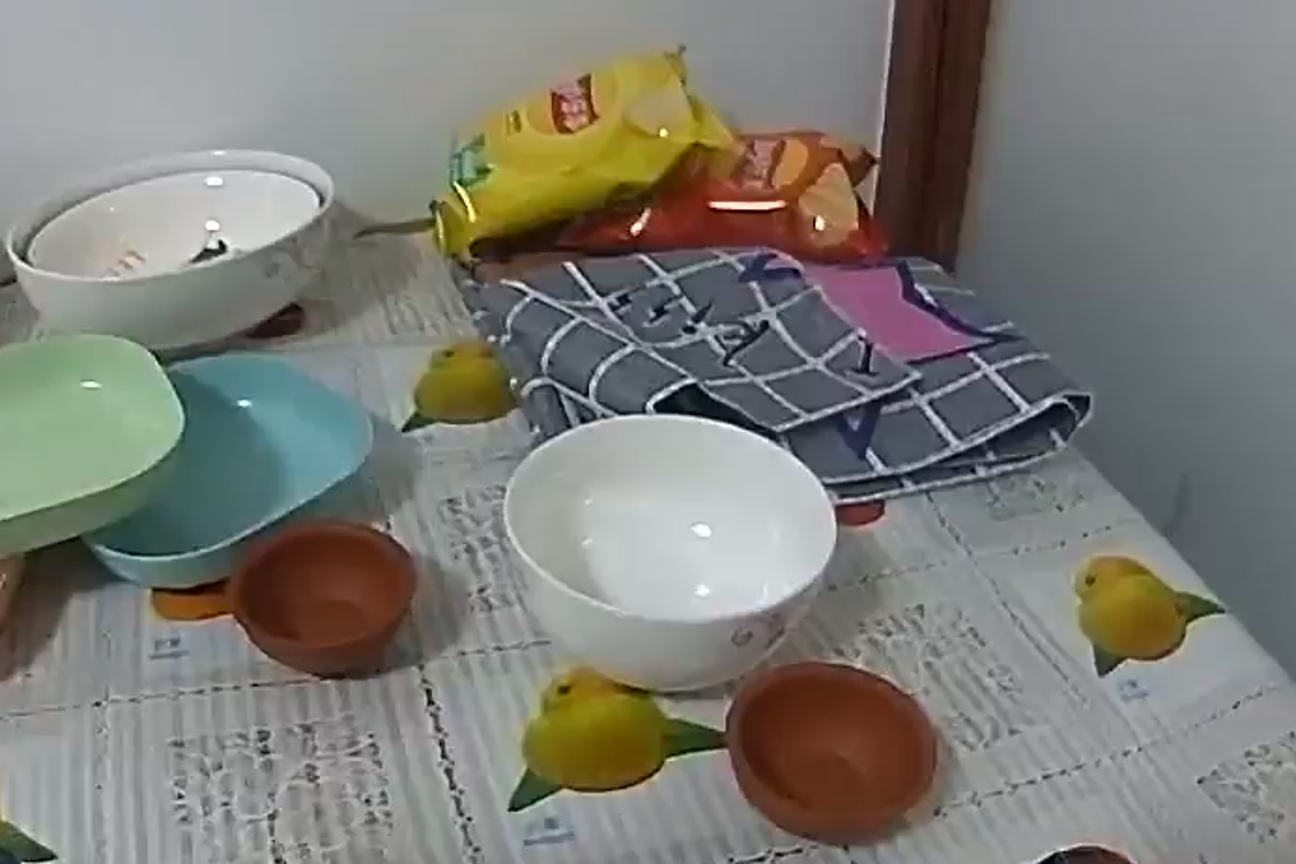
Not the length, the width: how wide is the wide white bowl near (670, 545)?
11.7 cm
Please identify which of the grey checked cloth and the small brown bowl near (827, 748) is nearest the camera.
the small brown bowl
